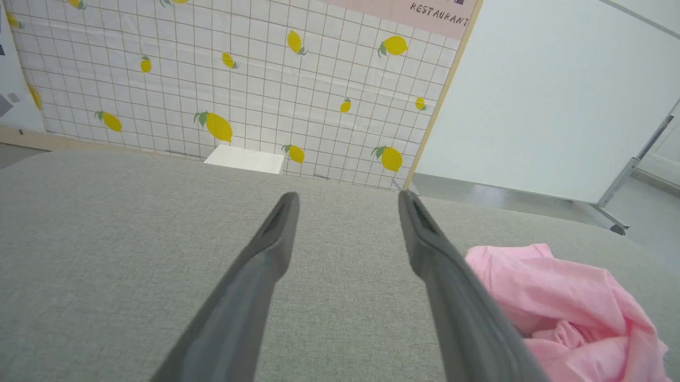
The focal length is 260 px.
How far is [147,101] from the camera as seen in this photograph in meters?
0.799

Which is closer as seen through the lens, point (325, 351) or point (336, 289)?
point (325, 351)

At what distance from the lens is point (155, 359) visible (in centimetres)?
16.6

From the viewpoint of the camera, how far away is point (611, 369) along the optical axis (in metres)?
0.169

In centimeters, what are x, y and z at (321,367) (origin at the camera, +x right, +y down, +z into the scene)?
(-1.1, 13.4, 18.3)

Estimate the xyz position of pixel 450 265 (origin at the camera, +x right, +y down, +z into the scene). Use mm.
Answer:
(35, 26, 79)

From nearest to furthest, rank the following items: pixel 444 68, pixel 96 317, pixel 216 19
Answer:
1. pixel 96 317
2. pixel 216 19
3. pixel 444 68

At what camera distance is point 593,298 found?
197mm

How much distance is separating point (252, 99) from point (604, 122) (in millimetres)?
1454

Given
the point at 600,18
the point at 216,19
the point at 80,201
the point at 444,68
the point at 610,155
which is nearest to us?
the point at 80,201

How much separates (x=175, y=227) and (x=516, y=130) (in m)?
1.259

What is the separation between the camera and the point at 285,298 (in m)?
0.223

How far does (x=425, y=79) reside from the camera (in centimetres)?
79.9

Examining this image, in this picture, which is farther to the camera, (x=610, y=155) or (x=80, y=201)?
(x=610, y=155)

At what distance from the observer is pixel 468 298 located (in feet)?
0.225

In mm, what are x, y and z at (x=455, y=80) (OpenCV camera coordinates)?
(440, -373, 960)

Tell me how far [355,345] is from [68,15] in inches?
41.09

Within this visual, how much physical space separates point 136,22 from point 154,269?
2.576 ft

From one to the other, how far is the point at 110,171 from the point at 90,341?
24.5 centimetres

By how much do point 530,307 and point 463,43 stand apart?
2.535 ft

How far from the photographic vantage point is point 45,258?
0.688 ft

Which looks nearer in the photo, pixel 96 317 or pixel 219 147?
pixel 96 317

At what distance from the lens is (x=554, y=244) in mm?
394
